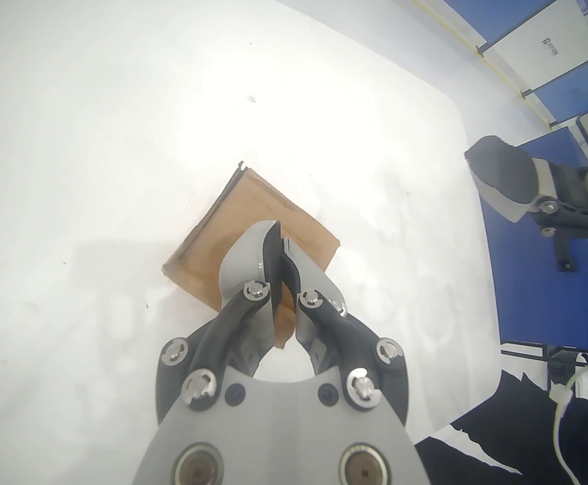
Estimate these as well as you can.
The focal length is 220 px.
which is nearer, the carton at (x=215, y=239) or the spot at pixel (x=416, y=108)
=> carton at (x=215, y=239)
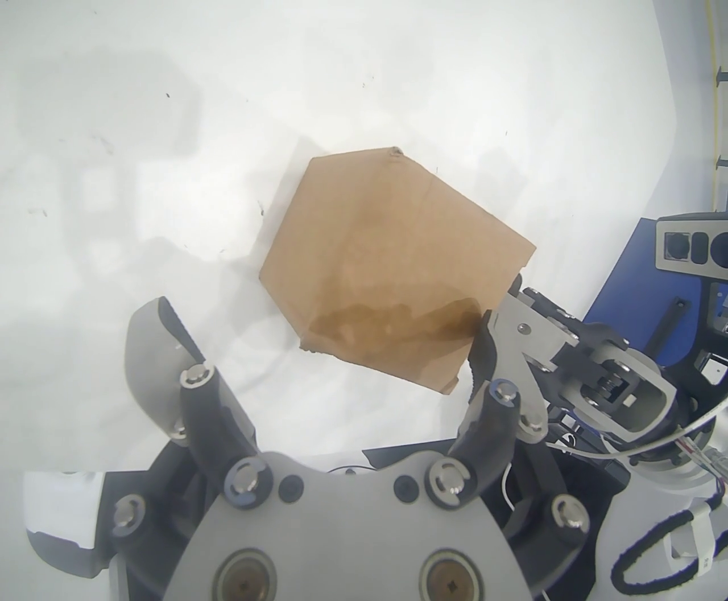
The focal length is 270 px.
which is nearer, the spot at pixel (x=87, y=105) or the spot at pixel (x=182, y=432)
=> spot at pixel (x=182, y=432)
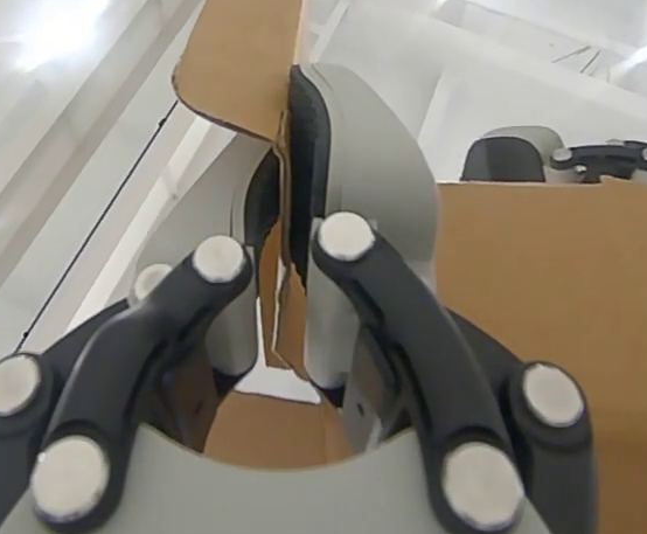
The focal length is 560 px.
which is nearer, the spot at pixel (x=68, y=15) or the spot at pixel (x=12, y=379)
=> spot at pixel (x=12, y=379)
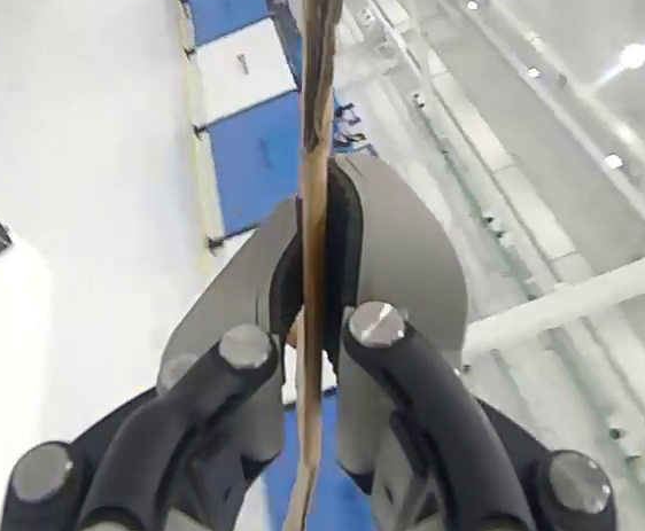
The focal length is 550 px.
which is nearer, the spot at pixel (x=224, y=55) or the spot at pixel (x=254, y=399)
=> spot at pixel (x=254, y=399)
